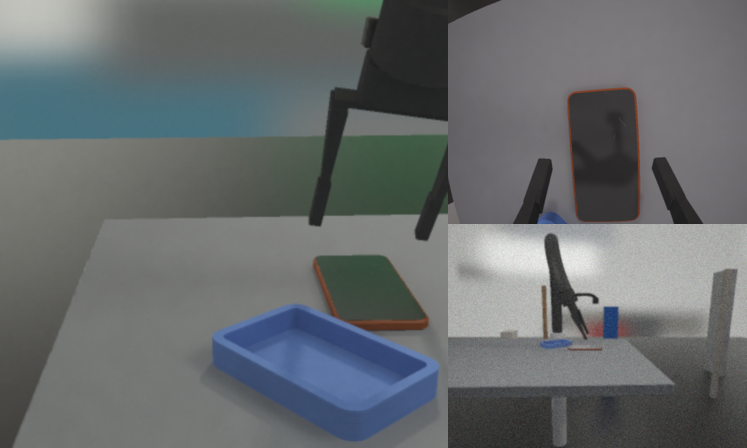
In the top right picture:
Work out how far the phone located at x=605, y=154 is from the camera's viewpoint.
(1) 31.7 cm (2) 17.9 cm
(2) 17.9 cm
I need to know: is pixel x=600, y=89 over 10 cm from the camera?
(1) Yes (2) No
(1) Yes
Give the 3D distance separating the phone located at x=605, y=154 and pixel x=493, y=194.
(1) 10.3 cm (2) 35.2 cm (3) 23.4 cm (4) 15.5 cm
(4) 15.5 cm
